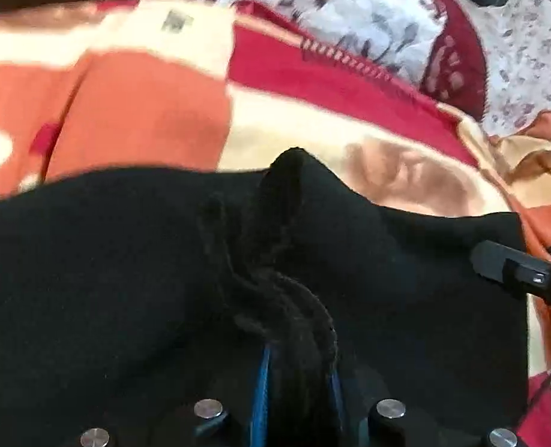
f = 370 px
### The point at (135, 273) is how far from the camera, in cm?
13.7 cm

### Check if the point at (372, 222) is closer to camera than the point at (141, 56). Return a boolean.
True

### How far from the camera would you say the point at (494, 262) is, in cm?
16.5 cm

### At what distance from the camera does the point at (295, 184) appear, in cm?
14.2 cm

